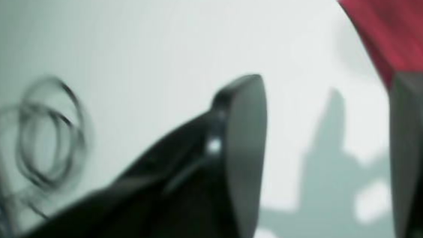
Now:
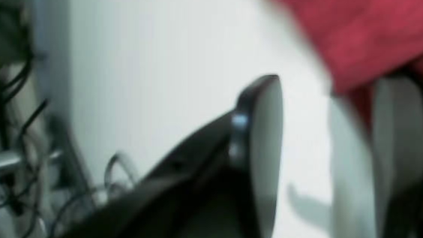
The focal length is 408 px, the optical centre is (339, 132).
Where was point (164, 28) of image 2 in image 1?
out of view
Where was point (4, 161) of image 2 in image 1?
out of view
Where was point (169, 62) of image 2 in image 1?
[186, 24]
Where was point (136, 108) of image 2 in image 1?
[111, 48]
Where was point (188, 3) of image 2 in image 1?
out of view
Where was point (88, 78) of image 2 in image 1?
out of view
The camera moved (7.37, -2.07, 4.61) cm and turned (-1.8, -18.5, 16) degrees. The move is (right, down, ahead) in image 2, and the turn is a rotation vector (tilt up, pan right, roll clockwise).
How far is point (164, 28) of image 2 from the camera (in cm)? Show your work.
Match in image 1: out of view, so can't triangulate
Depth by eye ≈ 24.3 cm
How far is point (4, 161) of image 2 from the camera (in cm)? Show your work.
Match in image 1: out of view, so can't triangulate
Depth by eye ≈ 104.5 cm
